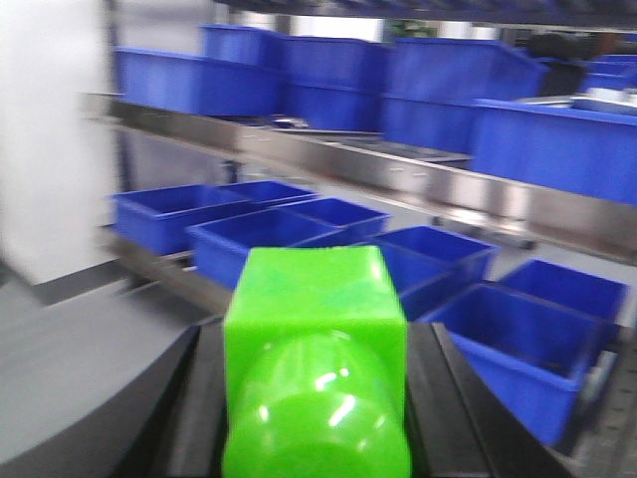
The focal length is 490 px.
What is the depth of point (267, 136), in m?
1.341
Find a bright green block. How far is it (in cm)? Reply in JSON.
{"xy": [317, 326], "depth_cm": 8.8}
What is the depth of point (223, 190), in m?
2.228
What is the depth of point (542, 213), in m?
0.938
